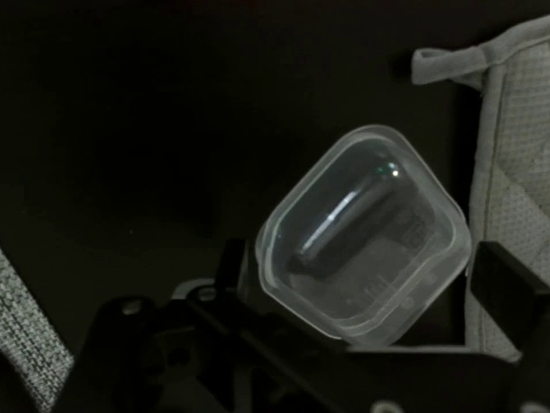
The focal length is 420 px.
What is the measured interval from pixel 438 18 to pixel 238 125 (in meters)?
0.097

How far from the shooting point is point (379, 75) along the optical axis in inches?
6.96

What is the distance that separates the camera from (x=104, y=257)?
163 millimetres

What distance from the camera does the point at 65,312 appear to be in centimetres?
16.5

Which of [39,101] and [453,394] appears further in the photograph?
[39,101]

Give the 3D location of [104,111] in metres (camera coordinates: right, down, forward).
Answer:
(-0.059, -0.033, 0.146)

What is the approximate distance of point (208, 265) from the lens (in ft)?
0.592

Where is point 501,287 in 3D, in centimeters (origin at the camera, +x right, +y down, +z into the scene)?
(7.5, 2.7, 13.9)

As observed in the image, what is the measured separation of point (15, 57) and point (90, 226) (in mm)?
61

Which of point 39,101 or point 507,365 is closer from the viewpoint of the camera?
point 507,365

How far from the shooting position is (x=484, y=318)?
24.4 cm

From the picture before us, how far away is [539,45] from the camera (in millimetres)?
188

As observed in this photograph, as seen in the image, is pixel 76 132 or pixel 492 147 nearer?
pixel 76 132

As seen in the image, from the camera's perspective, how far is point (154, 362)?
11.1 cm

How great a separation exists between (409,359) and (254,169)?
0.332 feet

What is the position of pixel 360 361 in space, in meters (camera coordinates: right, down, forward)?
(0.018, 0.032, 0.088)

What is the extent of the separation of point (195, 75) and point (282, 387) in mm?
112

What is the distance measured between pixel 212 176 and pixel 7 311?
0.295ft

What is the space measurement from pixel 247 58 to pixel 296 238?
80 mm

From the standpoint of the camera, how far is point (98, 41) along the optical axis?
5.44 inches

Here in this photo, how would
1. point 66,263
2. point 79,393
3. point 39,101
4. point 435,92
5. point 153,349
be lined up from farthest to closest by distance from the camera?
point 435,92 → point 66,263 → point 39,101 → point 153,349 → point 79,393

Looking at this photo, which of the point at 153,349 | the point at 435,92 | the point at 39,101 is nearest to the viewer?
the point at 153,349

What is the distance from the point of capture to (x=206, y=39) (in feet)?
0.489
